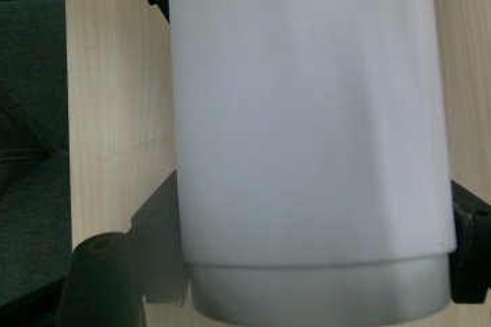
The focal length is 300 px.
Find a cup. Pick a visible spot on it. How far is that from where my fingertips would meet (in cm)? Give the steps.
Where the fingertips would meet: pixel (298, 180), depth ≈ 11.2 cm
Cup: pixel (307, 136), depth ≈ 6.4 cm
Forward = object depth − fingertip depth = 6.4 − 11.2 = -4.8 cm
Right of the fingertips ≈ -0.2 cm
Down from the fingertips ≈ -1.2 cm
Total distance = √(forward² + right² + down²) = √((-4.8)² + (-0.2)² + (-1.2)²) = 5.0 cm
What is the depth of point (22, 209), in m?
0.302
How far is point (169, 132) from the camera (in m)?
0.210
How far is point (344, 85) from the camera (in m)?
0.063
